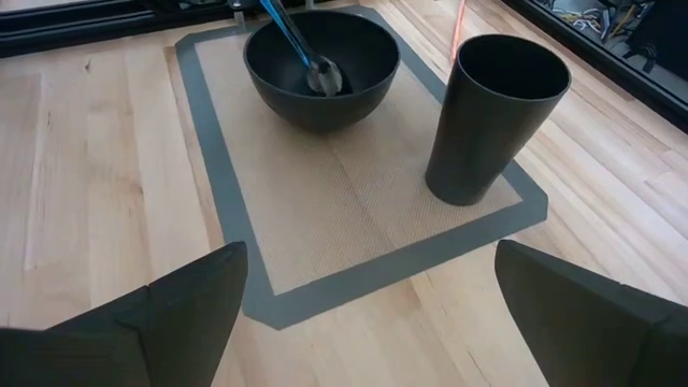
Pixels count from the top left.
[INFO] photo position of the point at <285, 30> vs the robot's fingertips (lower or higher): higher
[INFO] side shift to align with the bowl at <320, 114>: 3.0 centimetres left
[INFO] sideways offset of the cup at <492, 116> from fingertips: 8.9 centimetres right
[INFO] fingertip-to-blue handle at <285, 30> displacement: 6.9 centimetres left, 8.9 centimetres up, 29.9 centimetres forward
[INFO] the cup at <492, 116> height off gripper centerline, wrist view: 2.4 centimetres up
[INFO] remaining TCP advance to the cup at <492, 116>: 14.0 centimetres
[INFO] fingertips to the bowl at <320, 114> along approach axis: 21.9 centimetres
